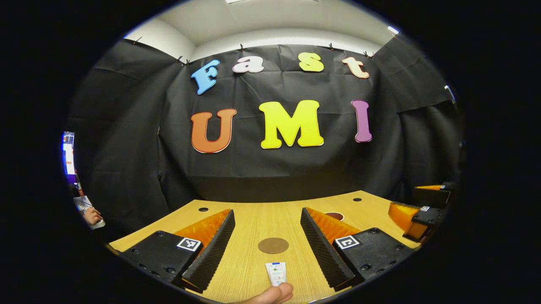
**Distance of point column 323, row 154 from the lens (centimeters)?**
68.8cm

**Estimate depth: point column 175, row 144. (in centimeters)**
66.9cm

**Distance of point column 341, row 90 from the lens (centimeters)?**
69.2cm

